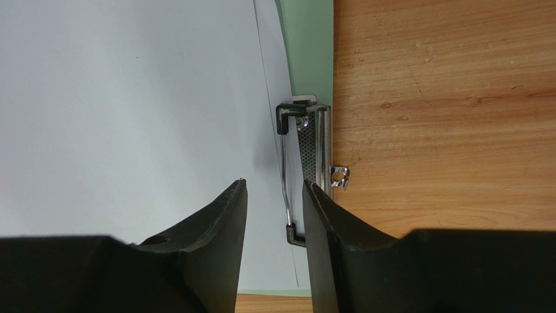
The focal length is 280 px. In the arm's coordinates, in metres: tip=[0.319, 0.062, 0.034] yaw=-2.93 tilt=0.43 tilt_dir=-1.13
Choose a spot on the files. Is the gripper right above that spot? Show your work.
Files: pixel (130, 98)
Spot straight below the gripper: (276, 170)
Gap right in the image: about -0.081 m
Gap up in the image: about 0.043 m
Image right, in the arm's axes = (cos(yaw), sin(yaw)) = (cos(-2.93), sin(-2.93)) = (-0.978, -0.210)
Image up, in the arm's axes = (-sin(yaw), cos(yaw)) = (0.210, -0.978)
Move = gap right * image right + gap up * image up = -0.081 * (-0.978, -0.210) + 0.043 * (0.210, -0.978) = (0.088, -0.025) m
New position = tip + move = (0.319, 0.062) + (0.088, -0.025) = (0.407, 0.037) m
Distance to move = sqrt(0.088^2 + (-0.025)^2) = 0.091 m
Lined up (within 0.02 m)? 0.091 >= 0.02, so no
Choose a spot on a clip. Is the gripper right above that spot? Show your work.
Clip: pixel (316, 143)
Spot straight below the gripper: (276, 170)
Gap right in the image: about 0.022 m
Gap up in the image: about 0.022 m
Image right, in the arm's axes = (cos(yaw), sin(yaw)) = (cos(-2.93), sin(-2.93)) = (-0.978, -0.210)
Image up, in the arm's axes = (-sin(yaw), cos(yaw)) = (0.210, -0.978)
Move = gap right * image right + gap up * image up = 0.022 * (-0.978, -0.210) + 0.022 * (0.210, -0.978) = (-0.017, -0.026) m
New position = tip + move = (0.319, 0.062) + (-0.017, -0.026) = (0.302, 0.036) m
Distance to move = sqrt((-0.017)^2 + (-0.026)^2) = 0.031 m
Lined up (within 0.02 m)? 0.031 >= 0.02, so no
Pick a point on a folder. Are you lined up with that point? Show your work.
Folder: pixel (307, 52)
Spot straight below the gripper: (276, 170)
Gap right in the image: about 0.015 m
Gap up in the image: about 0.066 m
Image right, in the arm's axes = (cos(yaw), sin(yaw)) = (cos(-2.93), sin(-2.93)) = (-0.978, -0.210)
Image up, in the arm's axes = (-sin(yaw), cos(yaw)) = (0.210, -0.978)
Move = gap right * image right + gap up * image up = 0.015 * (-0.978, -0.210) + 0.066 * (0.210, -0.978) = (-0.001, -0.068) m
New position = tip + move = (0.319, 0.062) + (-0.001, -0.068) = (0.318, -0.006) m
Distance to move = sqrt((-0.001)^2 + (-0.068)^2) = 0.068 m
Lined up (within 0.02 m)? 0.068 >= 0.02, so no
